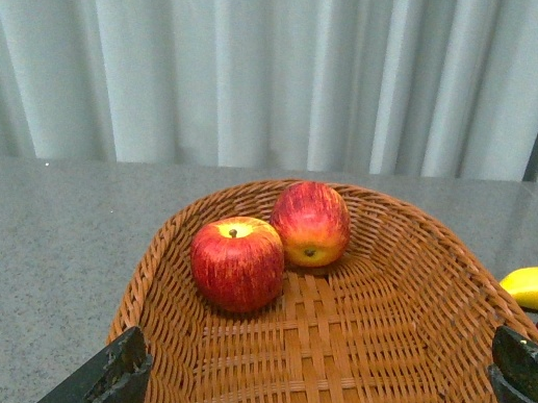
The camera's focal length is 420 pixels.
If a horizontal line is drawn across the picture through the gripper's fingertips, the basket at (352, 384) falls below it.
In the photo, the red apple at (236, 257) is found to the left of the gripper.
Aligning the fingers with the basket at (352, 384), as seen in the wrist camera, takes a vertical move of 0.143 m down.
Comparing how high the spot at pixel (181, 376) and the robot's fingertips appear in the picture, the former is lower.
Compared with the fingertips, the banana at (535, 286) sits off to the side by 0.212 m to the right.
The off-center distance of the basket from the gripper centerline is 0.042 m to the right.
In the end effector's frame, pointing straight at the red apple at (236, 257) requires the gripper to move down.
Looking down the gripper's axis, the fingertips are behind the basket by 0.110 m.
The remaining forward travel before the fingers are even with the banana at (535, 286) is 0.207 m.
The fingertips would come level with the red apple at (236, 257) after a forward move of 0.171 m.
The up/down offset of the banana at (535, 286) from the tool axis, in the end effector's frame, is 0.135 m down.
